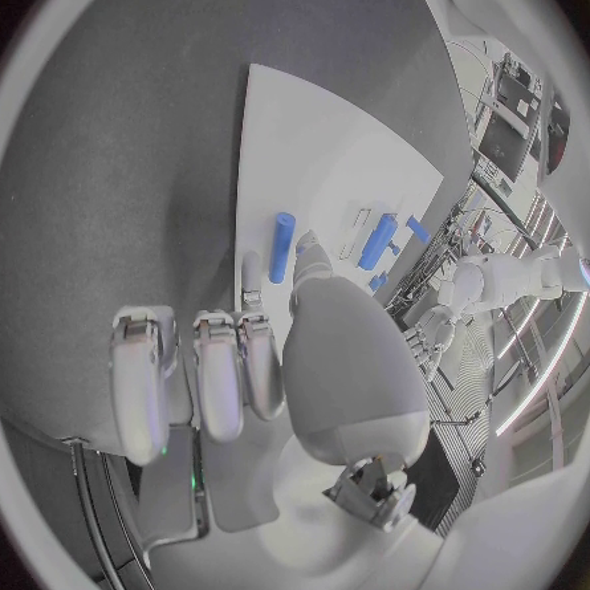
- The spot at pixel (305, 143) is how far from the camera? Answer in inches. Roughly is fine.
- 4 inches
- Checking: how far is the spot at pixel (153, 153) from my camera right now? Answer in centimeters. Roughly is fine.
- 6 centimeters
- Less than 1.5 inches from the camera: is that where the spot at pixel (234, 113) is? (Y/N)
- N
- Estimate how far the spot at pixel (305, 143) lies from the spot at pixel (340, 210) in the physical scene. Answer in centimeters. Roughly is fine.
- 7 centimeters
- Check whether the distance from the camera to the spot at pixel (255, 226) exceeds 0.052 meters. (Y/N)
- Y
